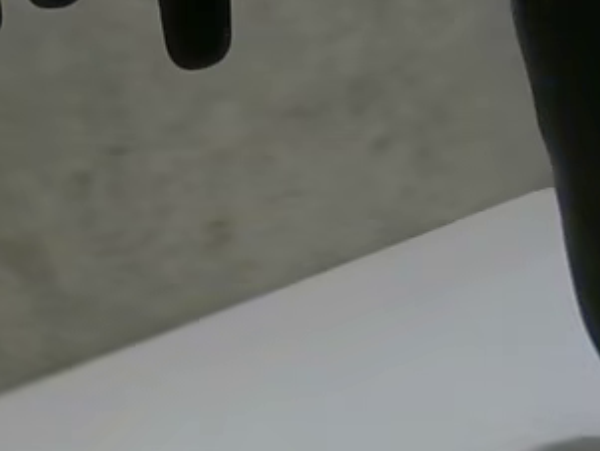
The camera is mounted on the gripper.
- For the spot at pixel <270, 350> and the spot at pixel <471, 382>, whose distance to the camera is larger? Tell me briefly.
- The spot at pixel <270, 350> sits farther back.
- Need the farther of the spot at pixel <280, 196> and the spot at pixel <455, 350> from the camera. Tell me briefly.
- The spot at pixel <280, 196> is deeper.
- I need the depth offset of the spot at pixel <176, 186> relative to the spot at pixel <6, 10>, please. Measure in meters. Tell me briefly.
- By about 0.095 m.
